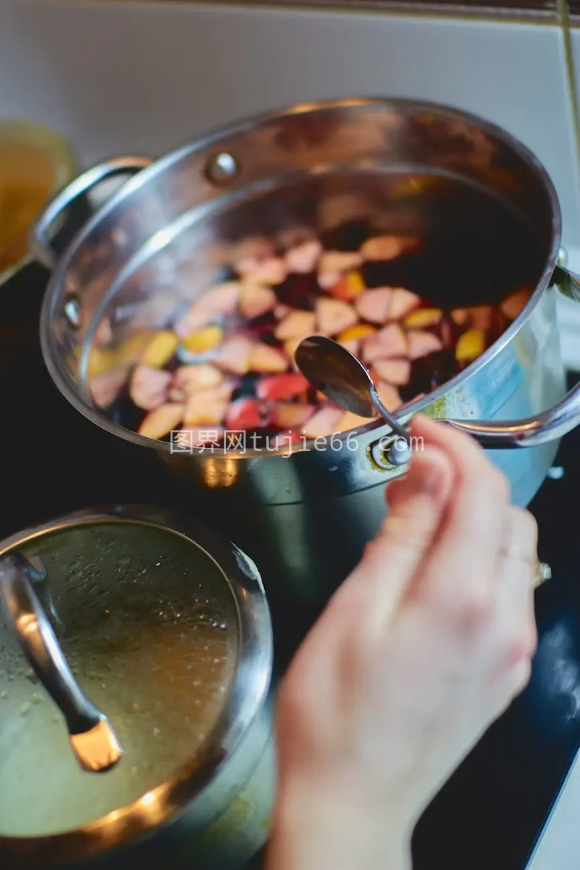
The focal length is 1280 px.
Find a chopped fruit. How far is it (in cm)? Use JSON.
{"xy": [386, 247], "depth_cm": 65.3}
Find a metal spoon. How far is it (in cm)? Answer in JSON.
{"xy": [348, 387], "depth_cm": 53.2}
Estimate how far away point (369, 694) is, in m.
0.40
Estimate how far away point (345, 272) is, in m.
0.65
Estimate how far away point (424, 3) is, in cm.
61.3
